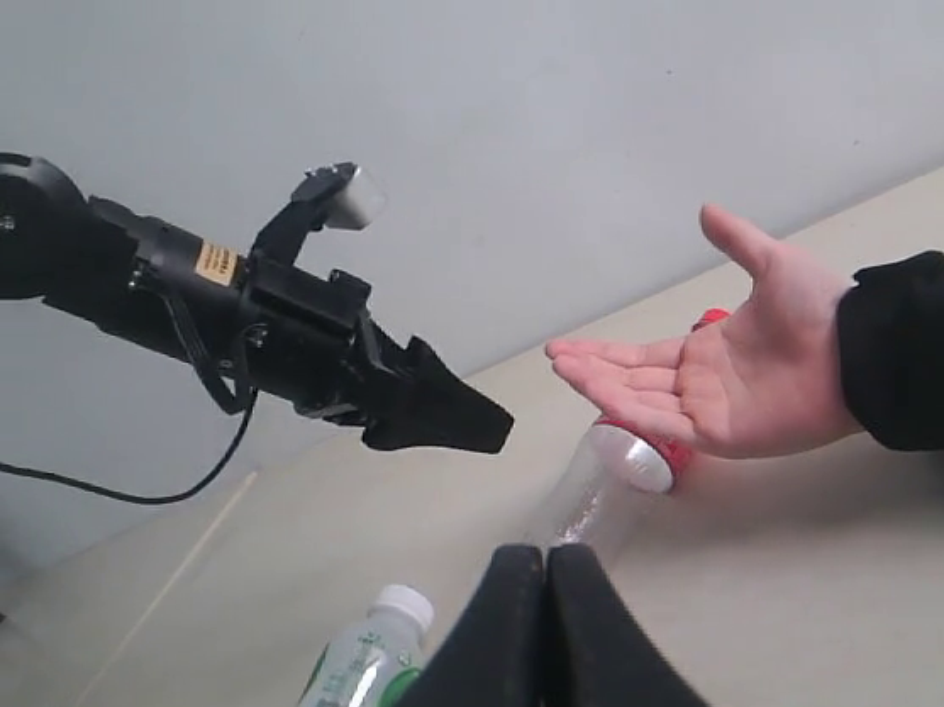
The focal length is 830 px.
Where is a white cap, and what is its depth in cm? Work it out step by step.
Pixel: (397, 597)
Edges: (380, 593), (433, 618)
Apparent span = sqrt((433 - 380)^2 + (618 - 593)^2) = 59 px
Physical span: about 3.8 cm
Distance from the camera = focal length * physical span / apparent span = 830 * 3.8 / 59 = 53.5 cm
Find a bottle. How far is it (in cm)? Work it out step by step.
Pixel: (619, 470)
Edges: (566, 469), (645, 518)
Apparent span = sqrt((645 - 566)^2 + (518 - 469)^2) = 93 px
Physical span: about 5.7 cm
Distance from the camera = focal length * physical span / apparent span = 830 * 5.7 / 93 = 50.9 cm
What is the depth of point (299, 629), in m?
0.69
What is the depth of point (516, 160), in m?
0.72
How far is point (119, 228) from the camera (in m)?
0.36
